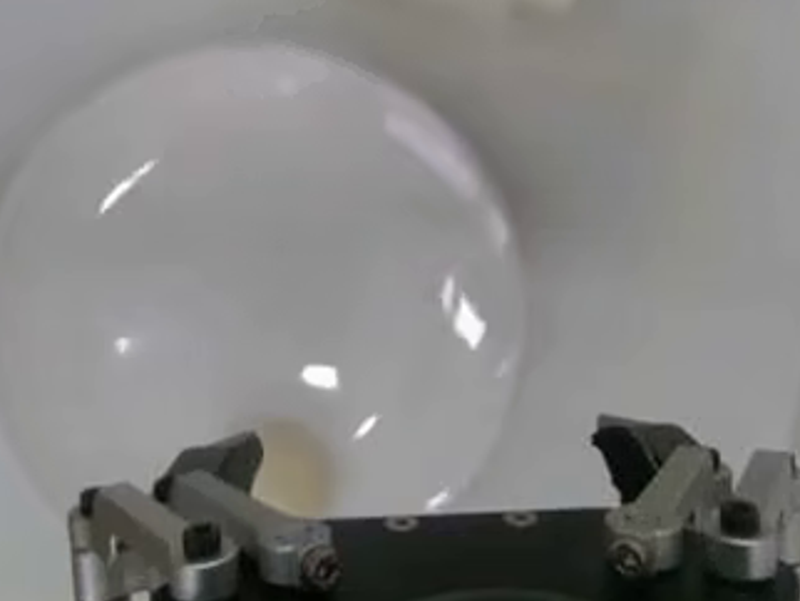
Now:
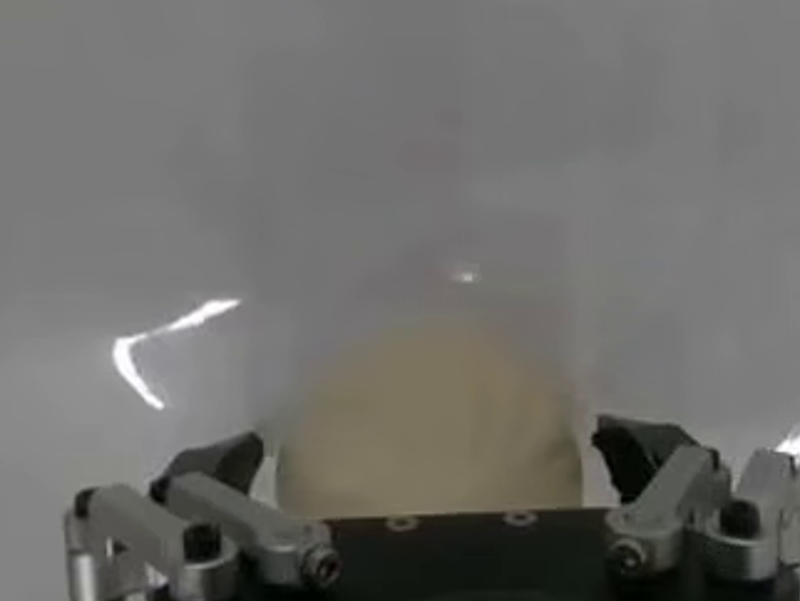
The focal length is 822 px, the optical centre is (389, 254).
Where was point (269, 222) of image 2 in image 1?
[202, 362]
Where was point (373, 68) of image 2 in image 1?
[265, 306]
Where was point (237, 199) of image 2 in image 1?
[190, 349]
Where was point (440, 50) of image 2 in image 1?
[297, 306]
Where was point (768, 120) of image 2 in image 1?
[436, 368]
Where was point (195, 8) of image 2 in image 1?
[195, 264]
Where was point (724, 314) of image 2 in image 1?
[396, 450]
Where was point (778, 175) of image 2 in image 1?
[435, 393]
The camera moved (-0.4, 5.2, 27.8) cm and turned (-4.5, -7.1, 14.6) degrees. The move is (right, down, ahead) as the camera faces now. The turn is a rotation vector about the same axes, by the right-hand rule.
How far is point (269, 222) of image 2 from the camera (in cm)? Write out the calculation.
In image 1: (202, 362)
Lens distortion: small
Without the rotation = (202, 362) rotated by (4.5, 7.1, -14.6) degrees = (331, 326)
Parallax in y = 326 - 222 = 104 px
Pixels from centre = 326 - 254 = 72 px
Depth = (focal length × move down - pixels from centre × move ahead) / parallax = (822 × 5.2 - 72 × 27.8) / 104 = (4274.4 - 2001.6) / 104 = 2272.8 / 104 = 21.9 cm
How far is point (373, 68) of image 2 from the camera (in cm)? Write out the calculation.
In image 1: (265, 306)
Lens distortion: small
Without the rotation = (265, 306) rotated by (4.5, 7.1, -14.6) degrees = (376, 258)
Parallax in y = 258 - 68 = 190 px
Pixels from centre = 258 - 254 = 4 px
Depth = (focal length × move down - pixels from centre × move ahead) / parallax = (822 × 5.2 - 4 × 27.8) / 190 = (4274.4 - 111.2) / 190 = 4163.2 / 190 = 21.9 cm
